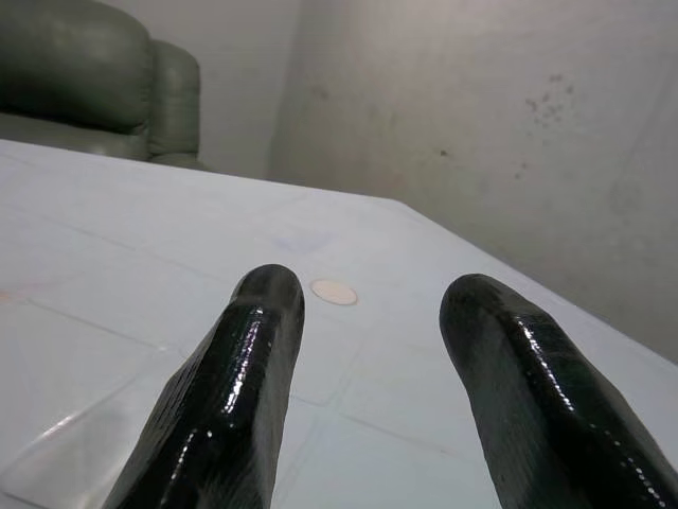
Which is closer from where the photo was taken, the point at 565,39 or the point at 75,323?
the point at 75,323

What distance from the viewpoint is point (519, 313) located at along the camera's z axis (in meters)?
0.077

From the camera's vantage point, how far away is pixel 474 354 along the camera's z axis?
0.088 m

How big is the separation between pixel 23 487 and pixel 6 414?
0.149ft

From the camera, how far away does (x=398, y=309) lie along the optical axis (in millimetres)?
439

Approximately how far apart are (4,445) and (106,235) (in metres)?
0.245

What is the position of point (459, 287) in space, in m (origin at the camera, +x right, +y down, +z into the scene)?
(0.026, 0.007, 0.097)

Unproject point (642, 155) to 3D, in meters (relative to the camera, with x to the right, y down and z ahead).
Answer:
(0.505, -0.169, 0.720)

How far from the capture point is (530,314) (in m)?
0.077

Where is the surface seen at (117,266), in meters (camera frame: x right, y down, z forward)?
(-0.193, 0.010, 0.362)

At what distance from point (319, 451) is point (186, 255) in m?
0.247

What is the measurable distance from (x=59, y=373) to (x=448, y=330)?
0.238m

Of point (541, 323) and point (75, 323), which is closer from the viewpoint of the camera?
point (541, 323)

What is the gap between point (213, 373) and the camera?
0.202 ft

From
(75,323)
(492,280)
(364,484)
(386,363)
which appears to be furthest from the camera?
(386,363)

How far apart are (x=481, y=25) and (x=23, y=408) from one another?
1010 mm

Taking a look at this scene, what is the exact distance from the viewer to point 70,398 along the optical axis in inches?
9.01

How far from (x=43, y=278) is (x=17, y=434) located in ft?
0.494

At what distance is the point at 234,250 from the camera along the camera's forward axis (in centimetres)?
45.7

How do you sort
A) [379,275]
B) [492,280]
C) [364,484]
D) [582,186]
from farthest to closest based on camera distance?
[582,186] > [379,275] > [364,484] > [492,280]

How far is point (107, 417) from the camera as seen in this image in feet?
0.738

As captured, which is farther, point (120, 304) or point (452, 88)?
point (452, 88)

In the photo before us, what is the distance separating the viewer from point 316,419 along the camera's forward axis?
26.9 cm
